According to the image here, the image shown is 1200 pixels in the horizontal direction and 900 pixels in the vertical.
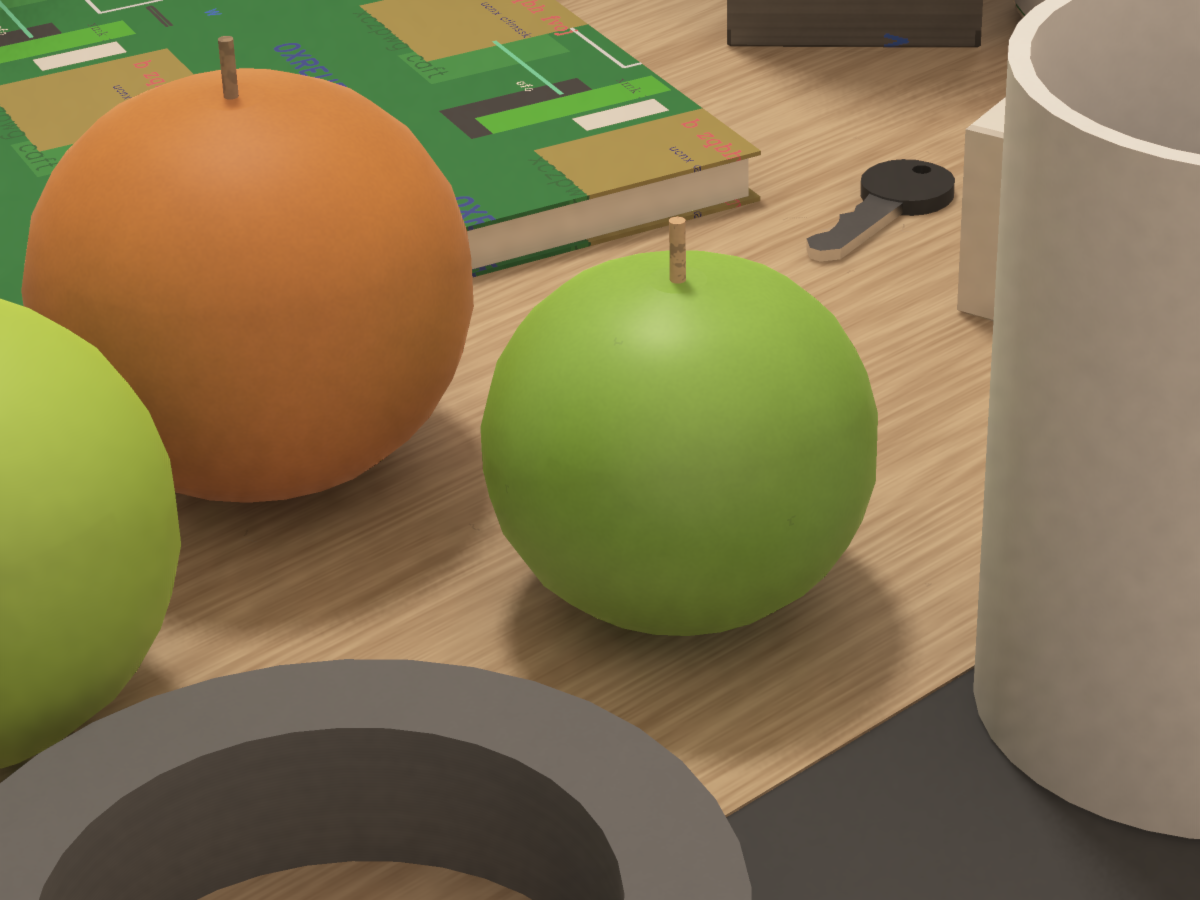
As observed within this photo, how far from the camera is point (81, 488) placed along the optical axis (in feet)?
1.323

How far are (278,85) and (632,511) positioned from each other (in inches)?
4.09

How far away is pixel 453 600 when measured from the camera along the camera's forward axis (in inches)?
18.49

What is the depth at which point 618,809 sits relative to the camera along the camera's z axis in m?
0.384

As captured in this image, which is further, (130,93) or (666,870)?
(130,93)

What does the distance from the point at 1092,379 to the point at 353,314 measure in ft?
0.424

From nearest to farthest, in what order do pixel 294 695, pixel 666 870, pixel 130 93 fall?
pixel 666 870, pixel 294 695, pixel 130 93

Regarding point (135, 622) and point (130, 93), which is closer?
point (135, 622)

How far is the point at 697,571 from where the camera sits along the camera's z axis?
1.412ft

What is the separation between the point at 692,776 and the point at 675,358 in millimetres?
69

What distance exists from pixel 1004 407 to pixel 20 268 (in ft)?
0.726

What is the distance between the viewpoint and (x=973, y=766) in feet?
1.411

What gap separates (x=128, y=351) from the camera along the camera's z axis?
1.502ft

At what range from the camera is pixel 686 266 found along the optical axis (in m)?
0.443

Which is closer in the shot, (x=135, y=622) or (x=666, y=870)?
(x=666, y=870)

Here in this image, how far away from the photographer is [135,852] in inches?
15.55

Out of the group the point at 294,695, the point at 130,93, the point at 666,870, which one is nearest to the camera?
the point at 666,870

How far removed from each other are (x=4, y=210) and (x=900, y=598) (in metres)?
0.209

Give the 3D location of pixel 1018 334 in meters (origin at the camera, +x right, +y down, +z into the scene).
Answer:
(0.058, -0.016, 0.397)

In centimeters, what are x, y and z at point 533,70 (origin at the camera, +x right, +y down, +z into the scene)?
(-1.4, -8.2, 62.1)

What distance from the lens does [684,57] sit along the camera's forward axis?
2.142 feet

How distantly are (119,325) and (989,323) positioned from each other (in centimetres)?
17.4

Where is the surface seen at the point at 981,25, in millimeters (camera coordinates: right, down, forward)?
(86, -96, 650)
